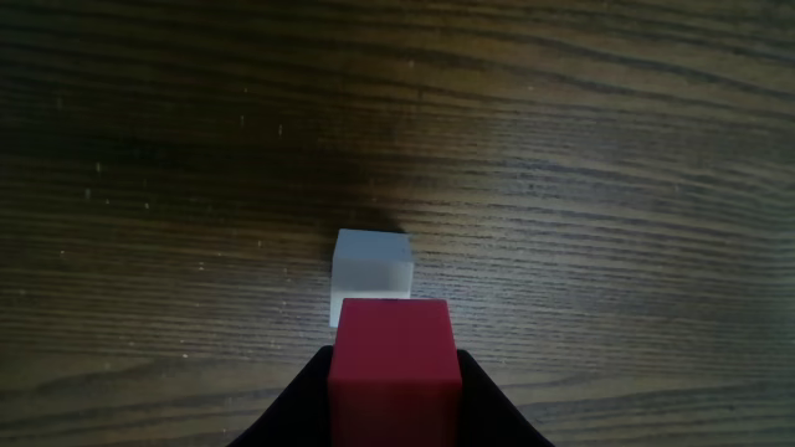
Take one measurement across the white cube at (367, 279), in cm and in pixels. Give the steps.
Real size ~ 2.6 cm
Endpoints: (331, 277), (411, 282)
Size in the image = sqrt((411 - 331)**2 + (282 - 277)**2) = 80 px
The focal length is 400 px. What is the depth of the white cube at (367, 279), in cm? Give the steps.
Depth = focal length * real size / size in the image = 400 * 2.6 / 80 = 13.0 cm
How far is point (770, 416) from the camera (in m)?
0.188
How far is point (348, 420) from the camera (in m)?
0.078
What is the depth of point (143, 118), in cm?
13.4
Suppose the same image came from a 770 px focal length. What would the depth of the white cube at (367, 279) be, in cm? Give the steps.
Depth = focal length * real size / size in the image = 770 * 2.6 / 80 = 25.0 cm
